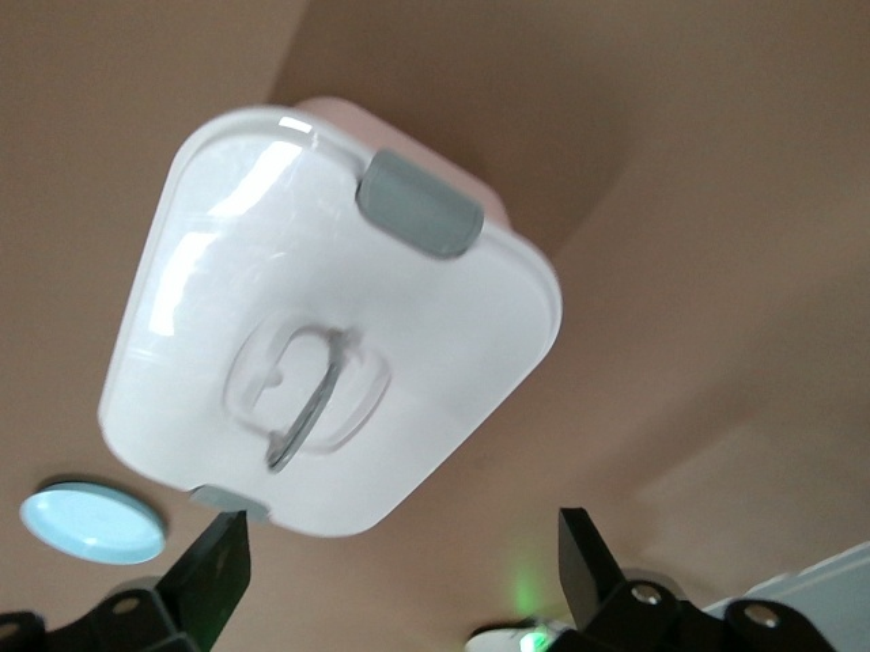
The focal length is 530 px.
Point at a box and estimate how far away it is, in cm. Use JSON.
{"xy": [245, 272], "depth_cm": 29.8}
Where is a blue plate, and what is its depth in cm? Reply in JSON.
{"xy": [94, 522], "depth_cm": 74.3}
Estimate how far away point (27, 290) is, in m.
0.503
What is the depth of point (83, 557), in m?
0.822
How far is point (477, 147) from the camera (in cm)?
40.4
